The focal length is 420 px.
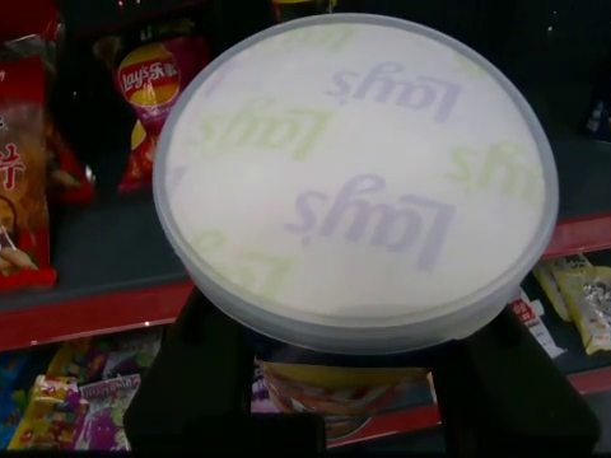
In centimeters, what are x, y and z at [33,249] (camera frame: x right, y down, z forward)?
(-27.5, 2.1, 41.9)

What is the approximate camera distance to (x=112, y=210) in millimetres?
505

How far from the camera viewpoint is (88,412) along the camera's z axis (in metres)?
0.706

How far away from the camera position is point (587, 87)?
649 mm

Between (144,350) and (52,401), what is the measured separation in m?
0.171

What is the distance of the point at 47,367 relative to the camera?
79.2 centimetres

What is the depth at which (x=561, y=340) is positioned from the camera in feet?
2.556

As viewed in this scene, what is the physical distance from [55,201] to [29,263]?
139 mm

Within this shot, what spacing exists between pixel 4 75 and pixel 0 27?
3.24 inches

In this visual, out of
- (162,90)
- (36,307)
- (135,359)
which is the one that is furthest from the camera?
(135,359)

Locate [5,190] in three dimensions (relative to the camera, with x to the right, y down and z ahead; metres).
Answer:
(-0.308, -0.040, 0.426)

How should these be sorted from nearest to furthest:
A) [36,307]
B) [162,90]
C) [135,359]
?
[36,307] → [162,90] → [135,359]

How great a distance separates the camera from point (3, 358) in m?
0.805

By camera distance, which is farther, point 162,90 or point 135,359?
point 135,359

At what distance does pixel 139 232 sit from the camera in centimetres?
46.7

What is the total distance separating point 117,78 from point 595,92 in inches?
24.00

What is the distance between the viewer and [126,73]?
1.627 ft

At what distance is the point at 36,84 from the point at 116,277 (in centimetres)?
25.5

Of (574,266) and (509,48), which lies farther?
(574,266)

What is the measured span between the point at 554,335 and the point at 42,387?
95.6 cm

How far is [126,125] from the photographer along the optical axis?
59.2 cm

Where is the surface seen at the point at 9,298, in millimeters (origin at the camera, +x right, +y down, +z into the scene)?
(-292, 69, 407)
